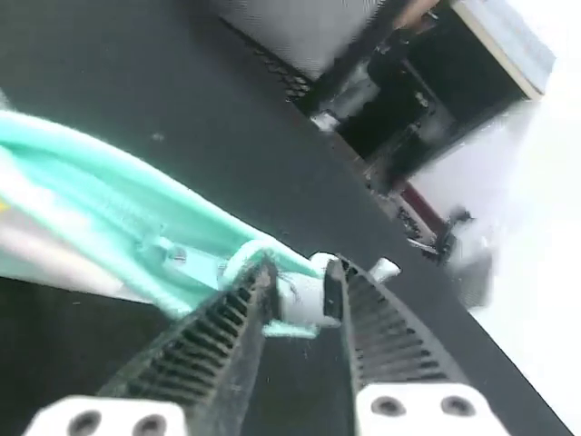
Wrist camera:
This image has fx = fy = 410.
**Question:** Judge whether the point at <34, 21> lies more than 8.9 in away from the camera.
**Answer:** Yes.

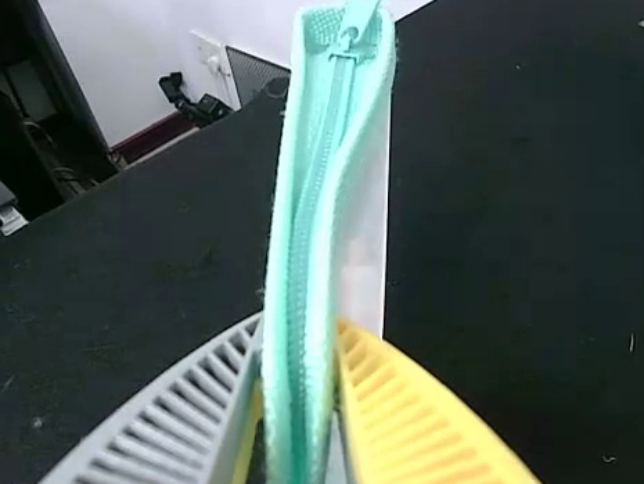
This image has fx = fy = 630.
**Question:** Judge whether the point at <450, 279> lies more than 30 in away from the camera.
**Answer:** No.

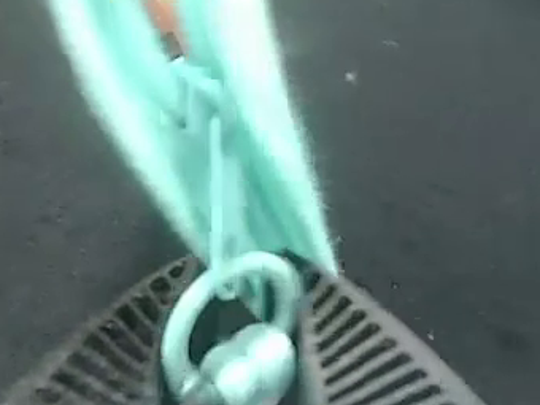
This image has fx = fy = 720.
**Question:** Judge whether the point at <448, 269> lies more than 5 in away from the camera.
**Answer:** Yes.

